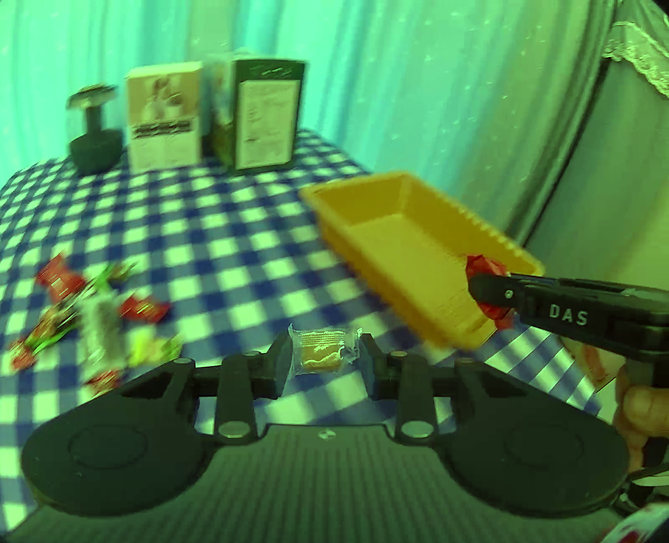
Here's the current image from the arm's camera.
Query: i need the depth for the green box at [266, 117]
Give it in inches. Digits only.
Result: 18.1
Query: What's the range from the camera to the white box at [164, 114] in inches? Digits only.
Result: 17.3
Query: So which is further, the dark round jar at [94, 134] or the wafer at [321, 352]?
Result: dark round jar
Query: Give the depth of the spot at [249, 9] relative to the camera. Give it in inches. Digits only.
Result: 22.8
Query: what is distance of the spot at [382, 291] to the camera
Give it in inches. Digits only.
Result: 13.4
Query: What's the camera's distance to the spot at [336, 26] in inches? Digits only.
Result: 23.9
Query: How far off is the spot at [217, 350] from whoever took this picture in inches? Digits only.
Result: 10.5
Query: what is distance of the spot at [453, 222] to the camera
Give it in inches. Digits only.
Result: 16.9
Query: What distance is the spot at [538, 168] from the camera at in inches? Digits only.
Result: 37.9
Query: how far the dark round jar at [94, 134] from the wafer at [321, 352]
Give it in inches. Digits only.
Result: 23.8
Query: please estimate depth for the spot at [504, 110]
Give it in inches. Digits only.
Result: 35.2
